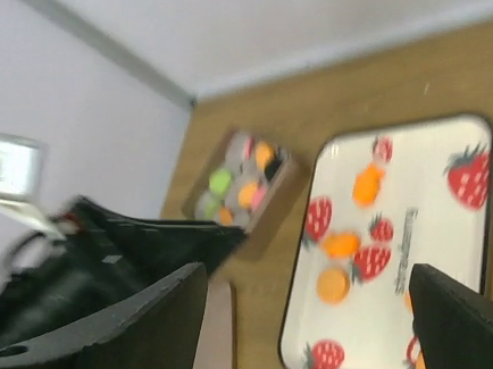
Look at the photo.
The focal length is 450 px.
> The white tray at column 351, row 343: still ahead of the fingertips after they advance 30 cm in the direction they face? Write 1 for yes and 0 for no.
0
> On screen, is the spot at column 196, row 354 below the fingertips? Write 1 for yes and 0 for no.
1
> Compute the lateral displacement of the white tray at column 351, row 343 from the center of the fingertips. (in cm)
Right by 5.5 cm
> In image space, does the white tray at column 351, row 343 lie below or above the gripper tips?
Below
